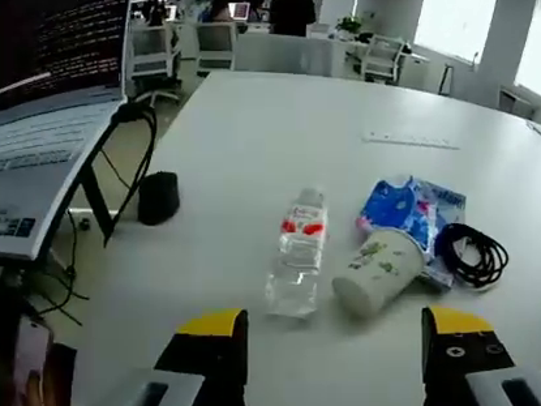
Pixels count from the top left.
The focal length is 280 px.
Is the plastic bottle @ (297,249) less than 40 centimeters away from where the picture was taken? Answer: Yes
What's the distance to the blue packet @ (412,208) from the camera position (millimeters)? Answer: The camera is 323 millimeters from the blue packet @ (412,208).
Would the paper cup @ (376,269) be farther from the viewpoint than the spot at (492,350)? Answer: Yes
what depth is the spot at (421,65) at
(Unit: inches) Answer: The spot at (421,65) sits about 111.2 inches away.
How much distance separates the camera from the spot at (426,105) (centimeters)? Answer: Its depth is about 88.9 centimeters.
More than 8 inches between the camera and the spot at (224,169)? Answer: Yes
